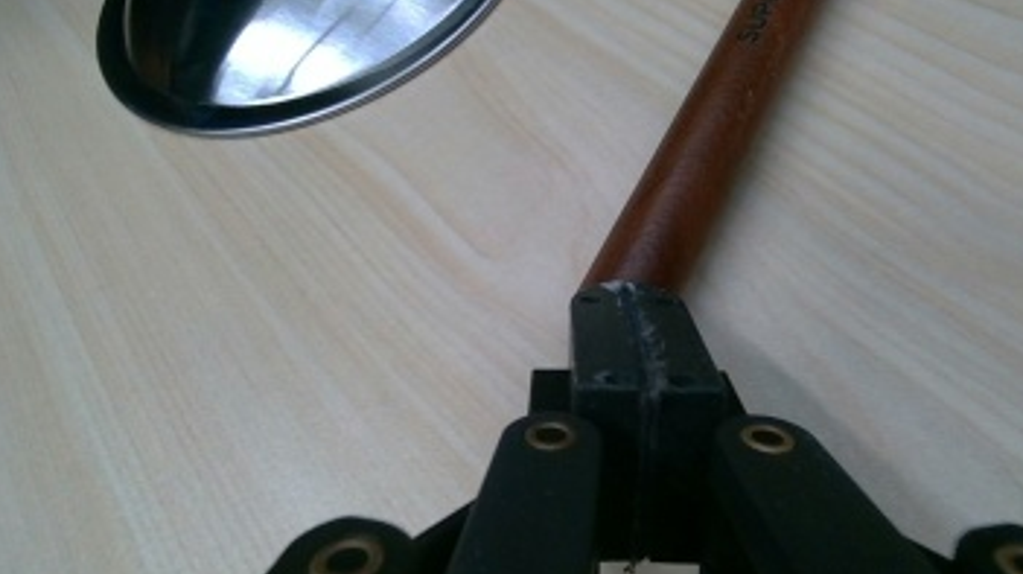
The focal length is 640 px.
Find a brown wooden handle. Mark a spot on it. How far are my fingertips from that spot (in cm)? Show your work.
Where the fingertips would meet: at (608, 322), depth ≈ 11.2 cm
Brown wooden handle: at (657, 240), depth ≈ 9.8 cm
Ahead = object depth − fingertip depth = 9.8 − 11.2 = -1.4 cm
Right of the fingertips ≈ 0.6 cm
Down from the fingertips ≈ -1.3 cm
Distance = √(ahead² + right² + down²) = √((-1.4)² + 0.6² + (-1.3)²) = 2.0 cm
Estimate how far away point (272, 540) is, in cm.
12.2
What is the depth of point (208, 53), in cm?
18.7
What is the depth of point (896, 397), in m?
0.112
